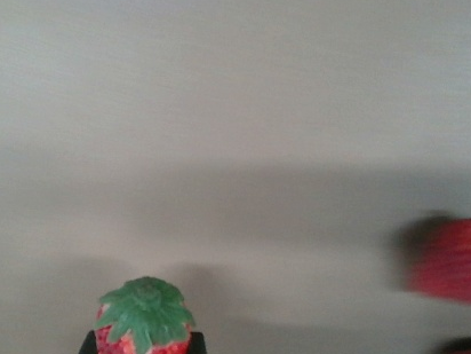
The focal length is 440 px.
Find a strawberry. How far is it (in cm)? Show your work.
Position in the image: (144, 322)
Edges: (98, 320), (189, 343)
Size in pixels = sqrt((189 - 98)**2 + (343 - 320)**2) = 94 px
True size ~ 2.9 cm
Distance from the camera = focal length * true size / size in pixels = 440 * 2.9 / 94 = 13.6 cm
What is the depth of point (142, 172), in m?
0.179
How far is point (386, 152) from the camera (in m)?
0.170
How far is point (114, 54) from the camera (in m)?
0.173
